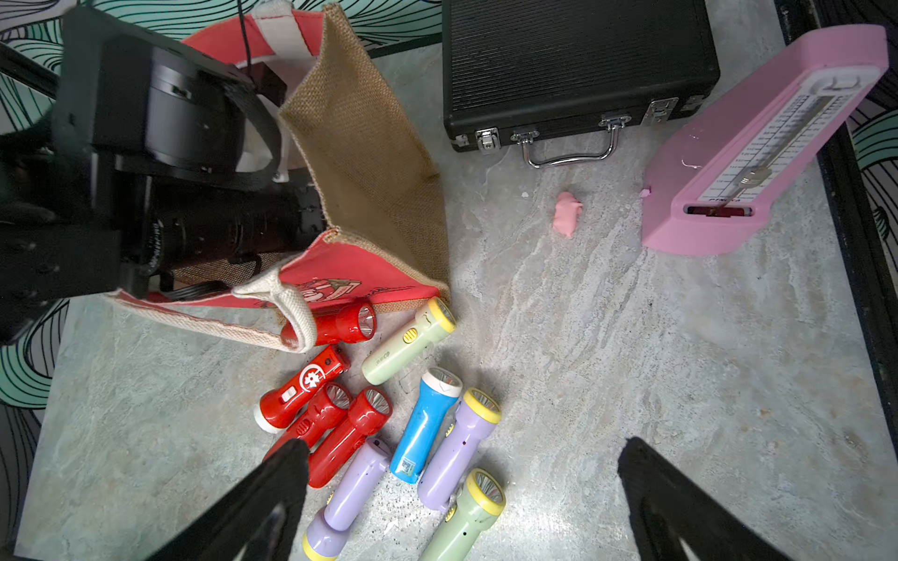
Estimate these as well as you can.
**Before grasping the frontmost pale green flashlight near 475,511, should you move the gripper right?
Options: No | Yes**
Yes

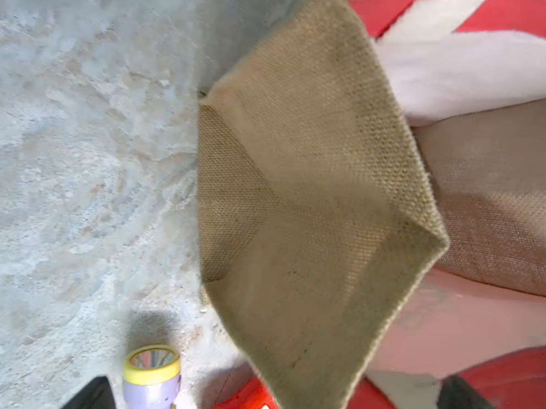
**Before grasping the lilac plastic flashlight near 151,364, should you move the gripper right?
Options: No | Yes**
No

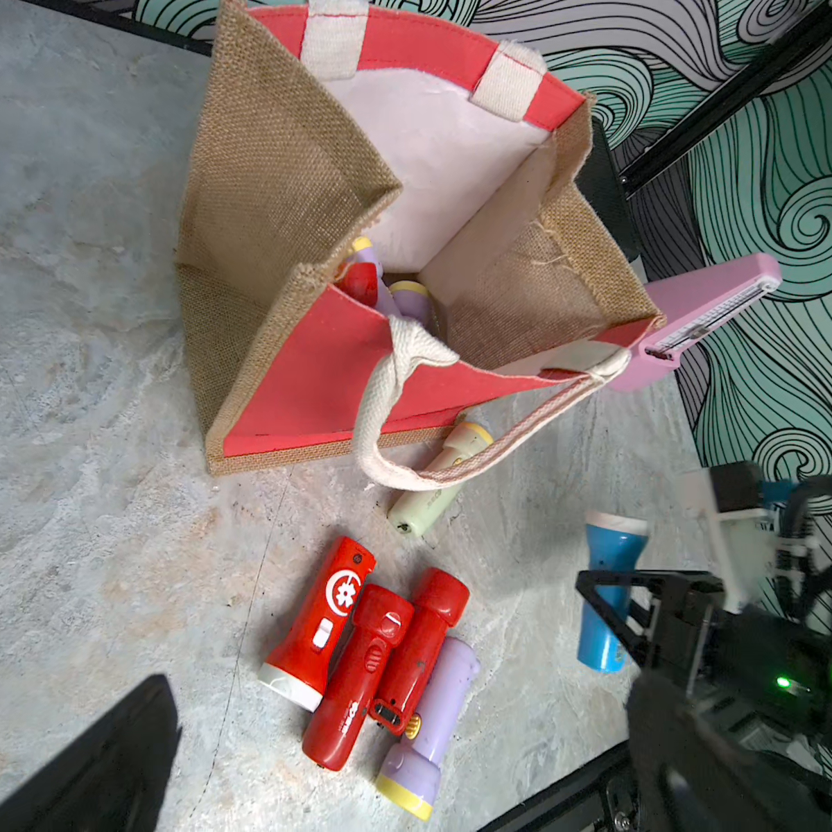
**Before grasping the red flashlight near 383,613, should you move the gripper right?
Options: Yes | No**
No

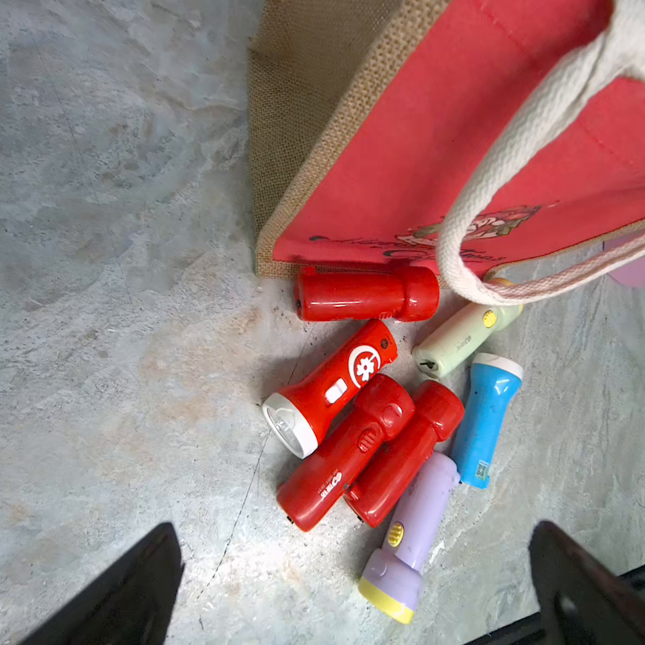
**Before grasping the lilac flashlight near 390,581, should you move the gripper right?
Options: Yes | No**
Yes

